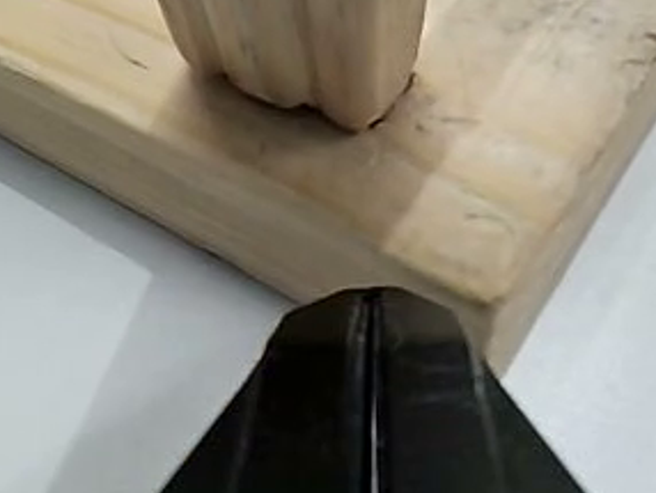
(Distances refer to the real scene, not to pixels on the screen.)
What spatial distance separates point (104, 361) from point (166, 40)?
5.6cm

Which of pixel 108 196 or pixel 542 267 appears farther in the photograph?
pixel 108 196

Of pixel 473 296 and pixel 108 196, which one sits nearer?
pixel 473 296

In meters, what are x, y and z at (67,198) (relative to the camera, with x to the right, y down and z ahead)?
(-0.051, -0.009, 0.140)

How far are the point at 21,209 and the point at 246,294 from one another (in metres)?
0.051

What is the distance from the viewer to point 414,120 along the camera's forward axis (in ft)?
0.342

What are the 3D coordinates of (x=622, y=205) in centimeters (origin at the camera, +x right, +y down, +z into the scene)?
(5.3, -0.7, 12.2)

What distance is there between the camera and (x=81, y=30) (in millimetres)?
126

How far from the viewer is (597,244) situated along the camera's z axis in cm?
11.8

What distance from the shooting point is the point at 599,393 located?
0.103 m

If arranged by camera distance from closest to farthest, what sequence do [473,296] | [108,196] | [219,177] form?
[473,296] < [219,177] < [108,196]

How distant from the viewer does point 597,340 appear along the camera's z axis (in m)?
0.107

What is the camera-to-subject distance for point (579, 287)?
0.372 ft

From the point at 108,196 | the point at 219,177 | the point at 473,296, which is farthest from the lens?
the point at 108,196

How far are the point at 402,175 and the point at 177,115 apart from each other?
3.8 cm

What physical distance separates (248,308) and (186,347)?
0.040 feet

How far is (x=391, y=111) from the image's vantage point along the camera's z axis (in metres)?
0.106

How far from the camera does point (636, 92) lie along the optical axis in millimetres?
100

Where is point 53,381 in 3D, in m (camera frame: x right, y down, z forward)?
(-0.045, 0.022, 0.116)

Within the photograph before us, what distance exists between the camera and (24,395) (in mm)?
116

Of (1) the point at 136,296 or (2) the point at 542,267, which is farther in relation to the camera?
(1) the point at 136,296
